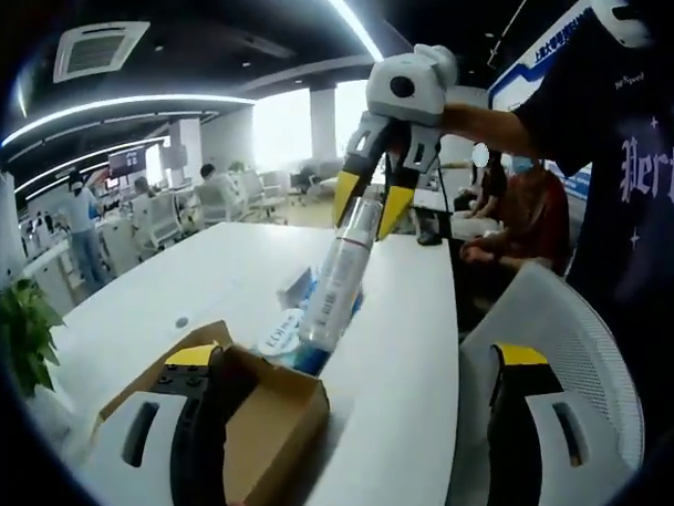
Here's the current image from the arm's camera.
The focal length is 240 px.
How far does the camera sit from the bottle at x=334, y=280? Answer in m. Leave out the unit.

0.16

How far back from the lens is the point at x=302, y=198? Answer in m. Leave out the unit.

4.74

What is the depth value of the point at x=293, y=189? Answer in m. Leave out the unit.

4.83

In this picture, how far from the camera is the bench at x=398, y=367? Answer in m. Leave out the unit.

0.36

